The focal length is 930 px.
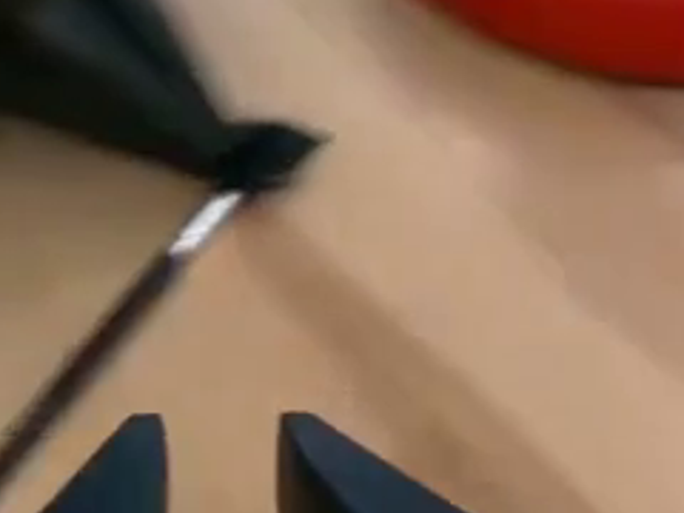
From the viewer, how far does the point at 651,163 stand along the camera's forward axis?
0.773 feet

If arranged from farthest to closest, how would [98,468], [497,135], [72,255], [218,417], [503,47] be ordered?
[503,47] > [497,135] > [72,255] > [218,417] > [98,468]

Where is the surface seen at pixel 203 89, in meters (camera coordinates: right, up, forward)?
(-0.032, 0.039, 0.215)

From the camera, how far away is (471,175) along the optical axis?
0.230 meters

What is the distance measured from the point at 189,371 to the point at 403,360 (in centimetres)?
4.4

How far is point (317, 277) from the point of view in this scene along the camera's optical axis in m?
0.207

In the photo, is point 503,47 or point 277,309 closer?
point 277,309

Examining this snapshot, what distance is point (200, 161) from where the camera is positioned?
0.216m

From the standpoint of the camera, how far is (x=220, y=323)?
19.7cm

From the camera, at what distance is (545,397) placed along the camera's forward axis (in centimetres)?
19.5

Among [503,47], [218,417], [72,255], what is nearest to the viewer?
[218,417]

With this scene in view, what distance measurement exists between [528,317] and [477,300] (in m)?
0.011

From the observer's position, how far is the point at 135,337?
19.3 centimetres

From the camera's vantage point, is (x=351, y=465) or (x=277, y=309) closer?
(x=351, y=465)

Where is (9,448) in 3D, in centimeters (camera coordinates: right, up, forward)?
(-6.5, -3.8, 17.3)

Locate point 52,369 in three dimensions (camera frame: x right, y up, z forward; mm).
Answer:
(-60, -23, 185)

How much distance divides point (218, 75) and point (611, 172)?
99mm

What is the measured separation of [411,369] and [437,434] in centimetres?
1.5

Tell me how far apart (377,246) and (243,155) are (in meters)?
0.038

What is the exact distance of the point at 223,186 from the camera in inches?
8.65

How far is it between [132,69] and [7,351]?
69 millimetres

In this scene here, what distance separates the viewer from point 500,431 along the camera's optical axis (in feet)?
0.625
